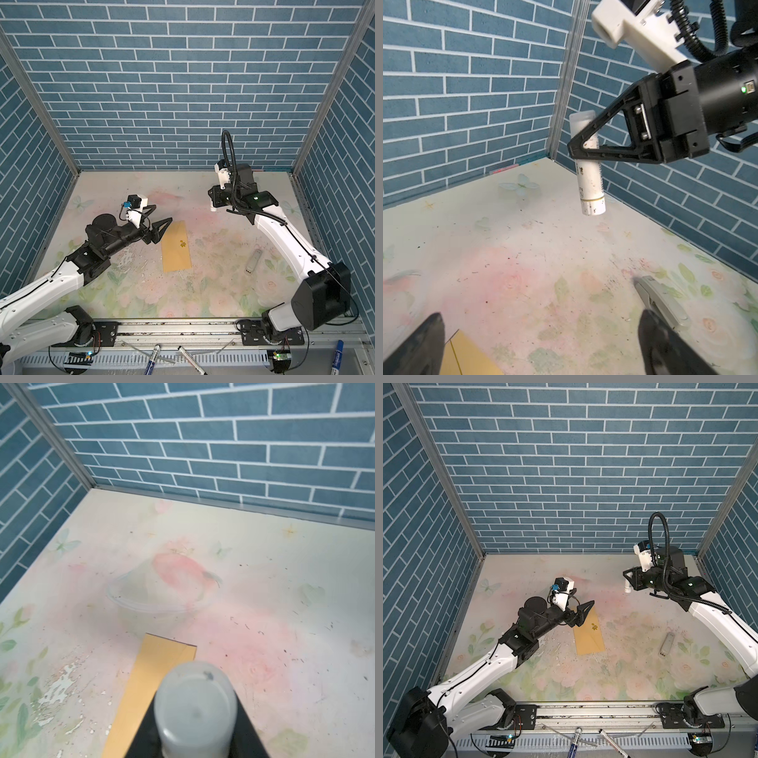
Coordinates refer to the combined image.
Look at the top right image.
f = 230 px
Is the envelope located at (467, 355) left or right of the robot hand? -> Left
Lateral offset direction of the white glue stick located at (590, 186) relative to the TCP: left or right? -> Right
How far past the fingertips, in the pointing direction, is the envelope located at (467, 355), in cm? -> Roughly 13.0 centimetres
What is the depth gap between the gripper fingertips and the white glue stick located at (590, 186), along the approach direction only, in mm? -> Roughly 151 millimetres
